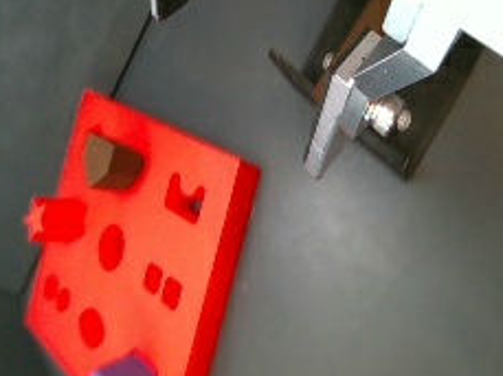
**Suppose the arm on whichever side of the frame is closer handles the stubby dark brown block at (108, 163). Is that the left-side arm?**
yes

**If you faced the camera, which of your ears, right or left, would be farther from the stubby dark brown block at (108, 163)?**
left

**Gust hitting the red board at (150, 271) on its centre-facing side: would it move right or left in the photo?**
left

